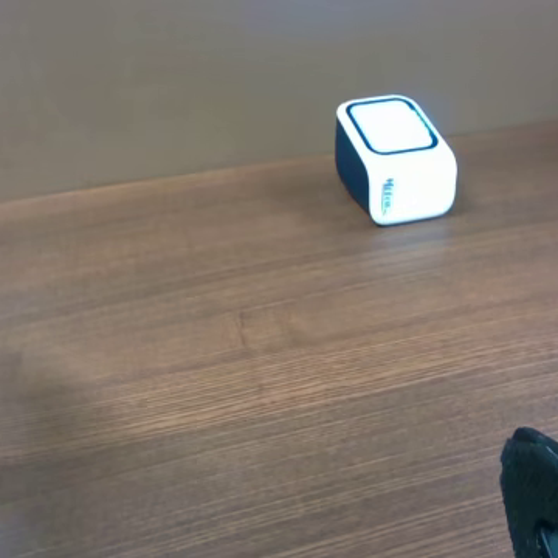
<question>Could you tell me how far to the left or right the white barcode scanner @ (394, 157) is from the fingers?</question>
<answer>right: 0.134 meters</answer>
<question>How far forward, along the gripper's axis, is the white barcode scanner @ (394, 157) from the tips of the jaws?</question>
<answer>0.391 meters</answer>
